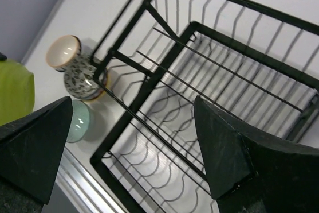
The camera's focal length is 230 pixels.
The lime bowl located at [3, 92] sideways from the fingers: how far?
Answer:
Roughly 16 centimeters to the left.
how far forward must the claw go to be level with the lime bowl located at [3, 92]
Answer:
Around 8 centimeters to go.
